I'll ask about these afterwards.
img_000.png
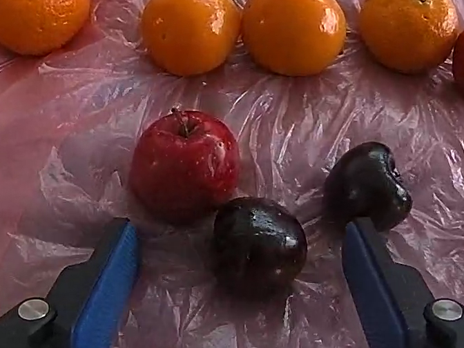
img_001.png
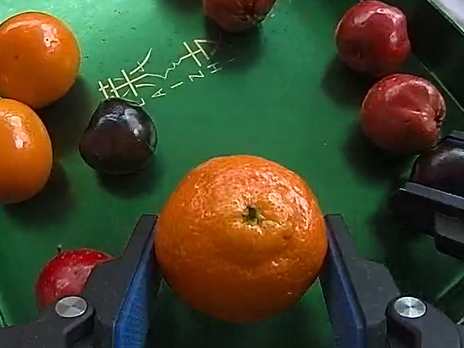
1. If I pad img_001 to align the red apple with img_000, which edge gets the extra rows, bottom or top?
Top.
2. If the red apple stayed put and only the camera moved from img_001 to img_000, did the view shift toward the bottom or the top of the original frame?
The top.
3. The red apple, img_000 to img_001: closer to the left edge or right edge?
Right edge.
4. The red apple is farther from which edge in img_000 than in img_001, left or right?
Right.
